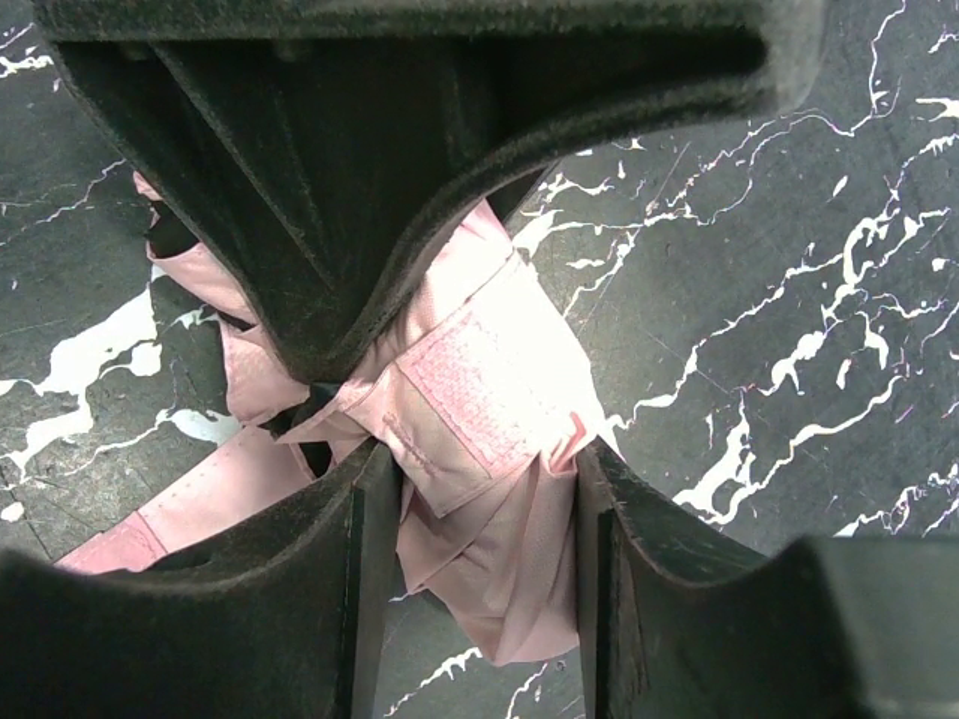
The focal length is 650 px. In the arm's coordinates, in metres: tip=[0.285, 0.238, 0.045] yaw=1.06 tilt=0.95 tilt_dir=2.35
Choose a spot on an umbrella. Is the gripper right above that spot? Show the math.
Umbrella: at (483, 405)
Going straight down, the gripper lands at: (485, 442)
Offset right in the picture ≈ -0.009 m
Offset up in the picture ≈ 0.010 m
Picture right, in the arm's axes = (cos(yaw), sin(yaw)) = (cos(1.06), sin(1.06)) = (0.489, 0.872)
Picture up, in the arm's axes = (-sin(yaw), cos(yaw)) = (-0.872, 0.489)
Move = offset right × picture right + offset up × picture up = -0.009 × (0.489, 0.872) + 0.010 × (-0.872, 0.489) = (-0.013, -0.003) m
Goal = tip + move = (0.285, 0.238) + (-0.013, -0.003) = (0.272, 0.235) m
Length of the move = √((-0.013)² + (-0.003)²) = 0.013 m
Lined up (within 0.02 m)? 0.013 < 0.02, so yes
